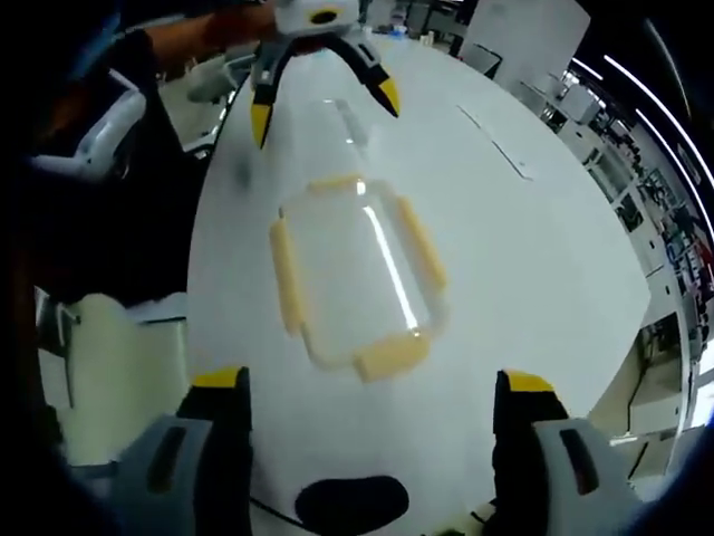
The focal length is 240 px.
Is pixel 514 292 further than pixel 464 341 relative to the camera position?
Yes

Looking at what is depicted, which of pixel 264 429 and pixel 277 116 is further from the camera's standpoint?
pixel 277 116

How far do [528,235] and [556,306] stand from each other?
0.395ft

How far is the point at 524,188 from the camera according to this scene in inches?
14.43

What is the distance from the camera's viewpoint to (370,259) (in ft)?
0.810

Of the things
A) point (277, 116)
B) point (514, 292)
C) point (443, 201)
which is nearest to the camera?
point (514, 292)

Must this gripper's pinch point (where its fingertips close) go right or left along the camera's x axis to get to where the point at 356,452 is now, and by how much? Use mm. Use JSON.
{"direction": "left", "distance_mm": 23}

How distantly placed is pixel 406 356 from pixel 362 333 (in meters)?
0.048

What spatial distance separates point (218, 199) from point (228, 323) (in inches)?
6.72

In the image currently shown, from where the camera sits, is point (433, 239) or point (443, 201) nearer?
point (433, 239)

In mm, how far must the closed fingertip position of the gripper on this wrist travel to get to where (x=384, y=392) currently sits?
84

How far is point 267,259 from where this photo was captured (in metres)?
0.231

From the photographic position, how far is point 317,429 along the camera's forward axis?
0.556 ft

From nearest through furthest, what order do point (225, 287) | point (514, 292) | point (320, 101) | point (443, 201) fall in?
point (225, 287), point (514, 292), point (443, 201), point (320, 101)

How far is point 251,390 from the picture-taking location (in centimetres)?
17.5

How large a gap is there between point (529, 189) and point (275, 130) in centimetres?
49.2

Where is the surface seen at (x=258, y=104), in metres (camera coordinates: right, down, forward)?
(-0.109, -0.165, 0.169)

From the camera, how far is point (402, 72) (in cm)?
58.3

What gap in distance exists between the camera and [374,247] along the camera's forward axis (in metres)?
0.254

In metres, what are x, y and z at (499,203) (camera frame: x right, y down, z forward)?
(0.208, -0.109, 0.326)

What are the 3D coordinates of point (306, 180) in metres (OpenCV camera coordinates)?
(-0.083, -0.120, 0.285)

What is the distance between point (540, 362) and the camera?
0.221m

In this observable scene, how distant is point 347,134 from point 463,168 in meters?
0.204

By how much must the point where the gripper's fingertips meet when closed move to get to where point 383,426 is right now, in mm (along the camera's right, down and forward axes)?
(1, 83, 51)

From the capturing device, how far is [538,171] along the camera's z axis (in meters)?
0.417

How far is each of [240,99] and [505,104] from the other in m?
0.927

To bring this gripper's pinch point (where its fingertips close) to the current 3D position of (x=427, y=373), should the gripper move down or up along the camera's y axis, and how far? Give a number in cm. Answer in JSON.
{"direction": "down", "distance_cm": 4.1}
